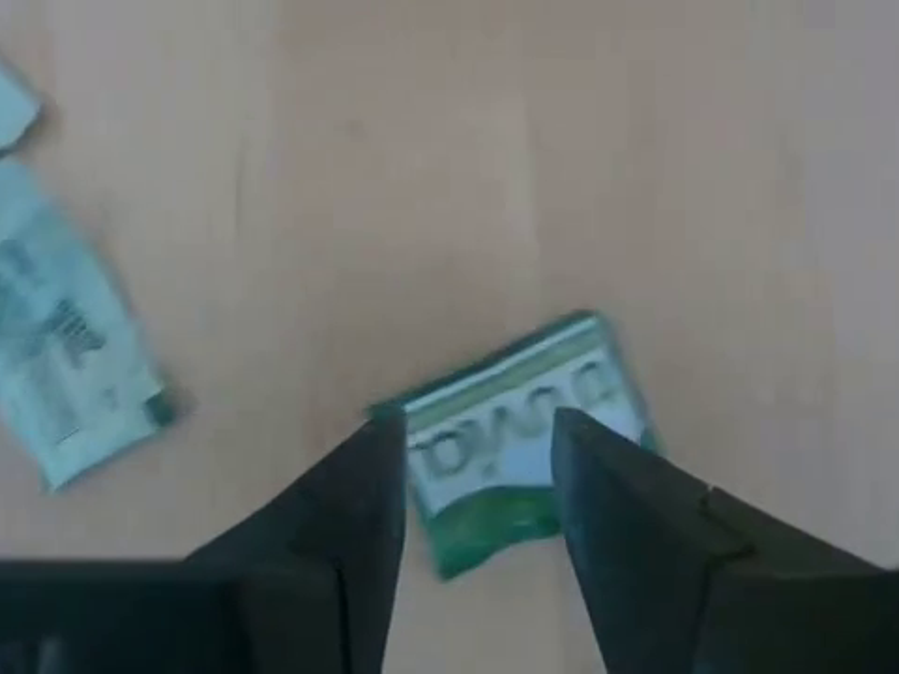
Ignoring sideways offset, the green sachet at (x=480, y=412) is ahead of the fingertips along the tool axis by one centimetre.
